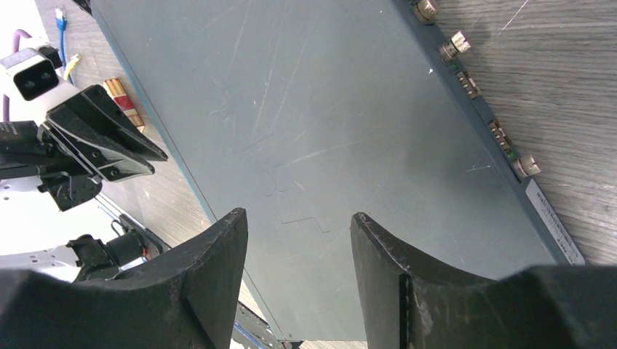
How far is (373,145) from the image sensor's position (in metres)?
0.18

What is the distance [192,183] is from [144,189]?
1.010 feet

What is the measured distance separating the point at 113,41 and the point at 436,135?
368mm

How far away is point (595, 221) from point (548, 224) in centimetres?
2.9

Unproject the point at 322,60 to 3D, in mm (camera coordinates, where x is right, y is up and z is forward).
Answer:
(10, 68, 180)

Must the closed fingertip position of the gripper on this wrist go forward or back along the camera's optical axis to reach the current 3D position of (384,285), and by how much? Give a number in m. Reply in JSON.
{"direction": "back", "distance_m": 0.065}

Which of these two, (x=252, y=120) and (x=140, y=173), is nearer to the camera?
(x=252, y=120)

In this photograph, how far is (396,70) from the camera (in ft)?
0.50

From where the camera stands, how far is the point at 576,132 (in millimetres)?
149

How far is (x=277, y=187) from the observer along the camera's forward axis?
9.83 inches

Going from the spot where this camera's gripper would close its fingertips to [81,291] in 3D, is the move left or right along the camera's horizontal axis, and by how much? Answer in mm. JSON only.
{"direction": "left", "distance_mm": 28}

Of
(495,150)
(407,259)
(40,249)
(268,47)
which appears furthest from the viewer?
(40,249)

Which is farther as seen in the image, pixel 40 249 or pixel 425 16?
pixel 40 249

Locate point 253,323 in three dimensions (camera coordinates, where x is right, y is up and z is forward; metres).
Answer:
(-0.077, -0.219, 0.474)

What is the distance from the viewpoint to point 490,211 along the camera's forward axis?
5.78 inches

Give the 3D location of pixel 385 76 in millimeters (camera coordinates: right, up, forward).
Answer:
(41, 51, 159)

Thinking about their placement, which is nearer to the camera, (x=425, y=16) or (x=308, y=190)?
(x=425, y=16)

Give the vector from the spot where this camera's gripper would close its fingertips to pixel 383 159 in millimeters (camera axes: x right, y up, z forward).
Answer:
(47, 29, 27)

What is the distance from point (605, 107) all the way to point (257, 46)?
18.9cm

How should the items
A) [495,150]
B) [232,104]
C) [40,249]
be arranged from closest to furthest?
1. [495,150]
2. [232,104]
3. [40,249]

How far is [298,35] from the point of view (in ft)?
0.61

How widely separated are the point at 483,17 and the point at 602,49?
0.168 ft

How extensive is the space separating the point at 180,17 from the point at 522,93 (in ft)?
0.82

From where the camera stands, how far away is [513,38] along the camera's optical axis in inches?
5.98

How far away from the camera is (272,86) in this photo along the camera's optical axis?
21.4cm

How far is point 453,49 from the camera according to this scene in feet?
0.50

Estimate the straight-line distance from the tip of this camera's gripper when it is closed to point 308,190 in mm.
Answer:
79
